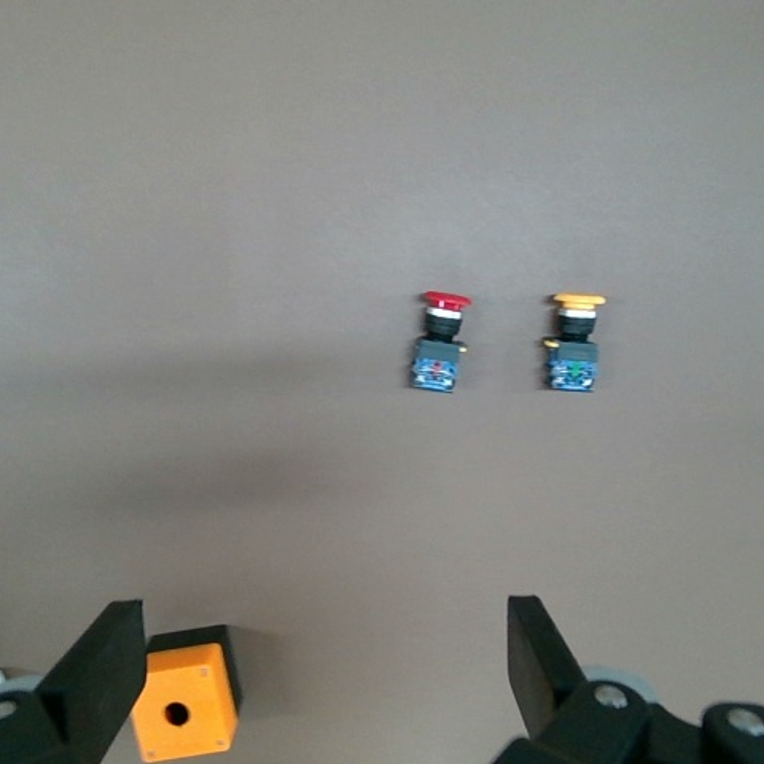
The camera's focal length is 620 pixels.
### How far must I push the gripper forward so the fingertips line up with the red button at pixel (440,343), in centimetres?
33.0

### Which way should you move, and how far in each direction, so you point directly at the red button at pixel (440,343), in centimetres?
right by 7.2 and up by 5.5

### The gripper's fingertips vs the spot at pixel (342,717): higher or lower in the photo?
higher

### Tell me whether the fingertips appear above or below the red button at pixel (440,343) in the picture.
below

